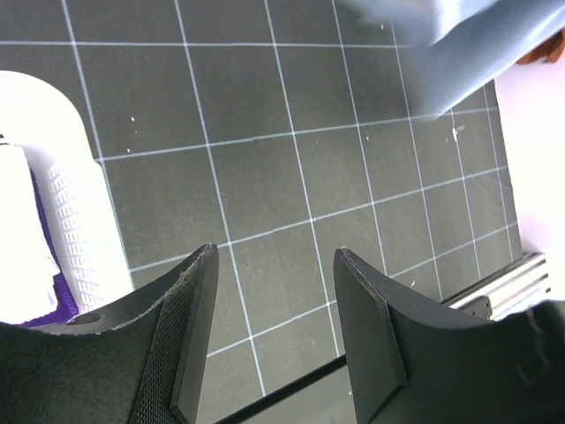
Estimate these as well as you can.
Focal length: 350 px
depth of the dark purple towel at pixel (x=67, y=309): 28 cm.
the dark purple towel at pixel (x=67, y=309) side relative to gripper (left/right): Left.
